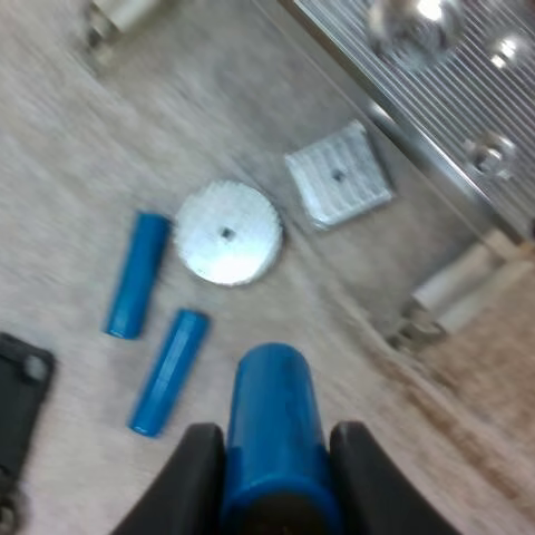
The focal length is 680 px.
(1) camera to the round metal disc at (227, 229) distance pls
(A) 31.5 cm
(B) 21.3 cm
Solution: (A) 31.5 cm
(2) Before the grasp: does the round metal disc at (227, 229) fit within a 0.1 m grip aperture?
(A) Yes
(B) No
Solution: (A) Yes
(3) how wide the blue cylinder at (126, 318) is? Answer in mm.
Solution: 16 mm.
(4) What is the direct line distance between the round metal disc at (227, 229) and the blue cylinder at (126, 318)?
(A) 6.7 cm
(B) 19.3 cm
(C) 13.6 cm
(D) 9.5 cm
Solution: (A) 6.7 cm
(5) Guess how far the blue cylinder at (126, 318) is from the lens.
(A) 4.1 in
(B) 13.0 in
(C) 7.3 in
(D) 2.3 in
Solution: (B) 13.0 in
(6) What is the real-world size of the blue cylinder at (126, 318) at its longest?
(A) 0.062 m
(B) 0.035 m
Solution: (A) 0.062 m
